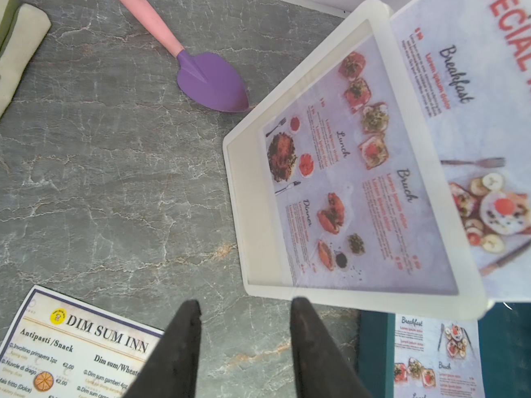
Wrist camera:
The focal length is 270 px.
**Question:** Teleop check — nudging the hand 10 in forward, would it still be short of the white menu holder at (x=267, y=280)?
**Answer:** nope

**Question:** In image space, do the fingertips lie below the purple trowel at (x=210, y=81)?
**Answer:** yep

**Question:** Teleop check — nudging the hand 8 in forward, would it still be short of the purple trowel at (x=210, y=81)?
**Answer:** yep

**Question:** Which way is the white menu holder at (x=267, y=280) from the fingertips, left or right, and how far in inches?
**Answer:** 1.0 in right

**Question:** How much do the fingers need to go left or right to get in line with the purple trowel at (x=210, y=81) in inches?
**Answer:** 1.5 in left

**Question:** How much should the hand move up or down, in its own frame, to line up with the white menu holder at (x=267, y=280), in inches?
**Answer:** 5.0 in down

